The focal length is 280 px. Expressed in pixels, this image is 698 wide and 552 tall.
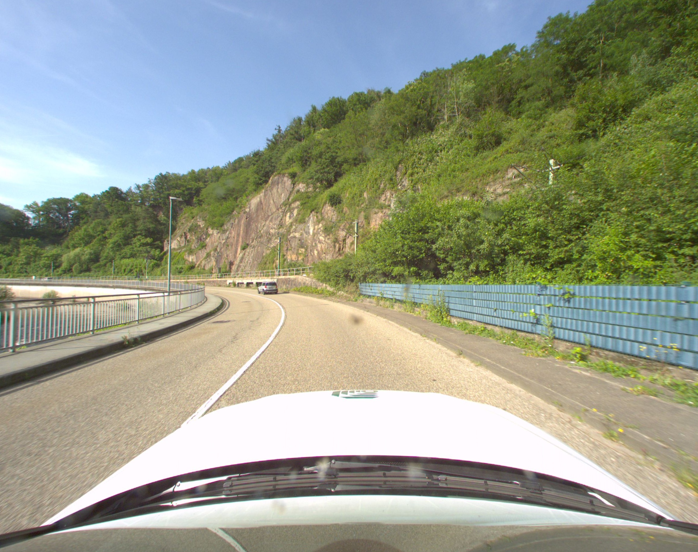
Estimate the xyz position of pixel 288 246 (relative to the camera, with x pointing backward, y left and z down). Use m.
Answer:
(-57.99, 12.43, -5.91)

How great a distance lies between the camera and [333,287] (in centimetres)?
2876

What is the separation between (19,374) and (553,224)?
50.6ft

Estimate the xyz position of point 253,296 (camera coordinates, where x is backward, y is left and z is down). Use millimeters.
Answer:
(-33948, 11472, 2405)

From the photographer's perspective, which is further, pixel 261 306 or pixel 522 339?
pixel 261 306

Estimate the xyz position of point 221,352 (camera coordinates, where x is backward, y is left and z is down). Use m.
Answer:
(-6.92, 3.13, 1.85)

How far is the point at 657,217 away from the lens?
28.7 ft

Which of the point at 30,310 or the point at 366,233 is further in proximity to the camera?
the point at 366,233

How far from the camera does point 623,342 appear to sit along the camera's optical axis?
13.7ft

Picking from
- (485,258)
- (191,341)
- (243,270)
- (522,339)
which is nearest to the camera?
(522,339)

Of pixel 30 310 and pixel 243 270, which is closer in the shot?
pixel 30 310

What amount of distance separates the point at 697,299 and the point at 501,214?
409 inches

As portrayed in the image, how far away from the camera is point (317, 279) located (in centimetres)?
3318

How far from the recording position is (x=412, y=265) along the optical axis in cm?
1673

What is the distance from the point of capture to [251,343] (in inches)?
310

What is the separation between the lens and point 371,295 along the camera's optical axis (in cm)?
1910

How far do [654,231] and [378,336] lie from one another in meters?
9.12

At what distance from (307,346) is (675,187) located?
12.1 meters

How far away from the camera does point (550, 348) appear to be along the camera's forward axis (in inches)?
209

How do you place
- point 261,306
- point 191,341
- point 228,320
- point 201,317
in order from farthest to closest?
point 261,306 → point 201,317 → point 228,320 → point 191,341

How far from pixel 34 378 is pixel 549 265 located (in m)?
14.7

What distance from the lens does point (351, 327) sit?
995 cm

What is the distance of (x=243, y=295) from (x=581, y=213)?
33.8m
